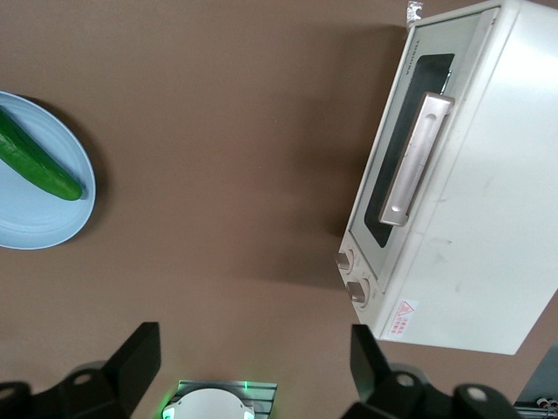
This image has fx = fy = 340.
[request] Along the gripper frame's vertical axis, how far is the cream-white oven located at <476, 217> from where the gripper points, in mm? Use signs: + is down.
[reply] -22
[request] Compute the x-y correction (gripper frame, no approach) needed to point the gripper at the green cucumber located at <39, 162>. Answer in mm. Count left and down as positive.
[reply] [312, -78]
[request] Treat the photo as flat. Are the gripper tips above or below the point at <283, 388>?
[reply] above
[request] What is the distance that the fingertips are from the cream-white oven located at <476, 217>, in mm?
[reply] 275
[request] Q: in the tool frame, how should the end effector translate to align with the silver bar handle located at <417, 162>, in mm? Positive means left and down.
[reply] [-139, -76]
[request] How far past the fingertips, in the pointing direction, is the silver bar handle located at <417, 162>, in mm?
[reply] 182
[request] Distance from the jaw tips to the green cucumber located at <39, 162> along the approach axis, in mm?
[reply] 294
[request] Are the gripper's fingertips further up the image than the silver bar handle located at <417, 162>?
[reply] no
